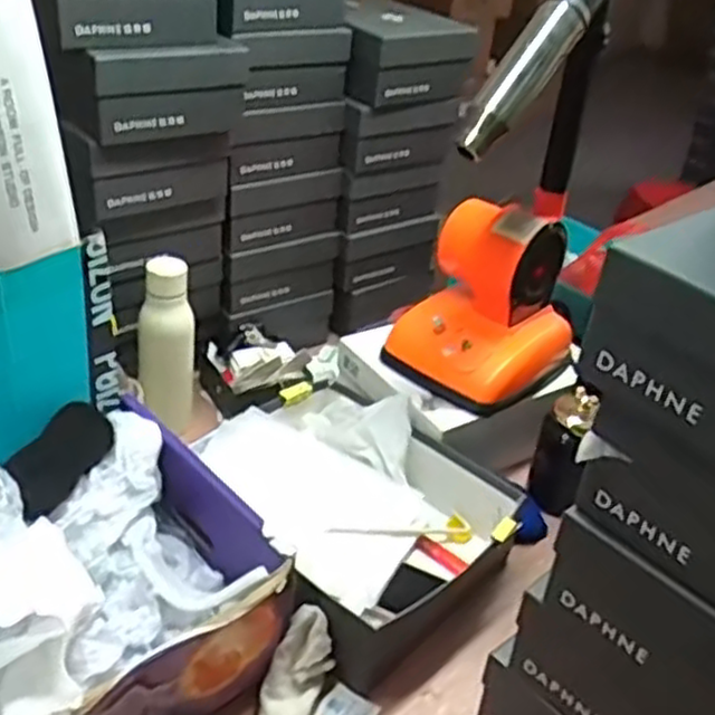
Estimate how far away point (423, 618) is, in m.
0.86
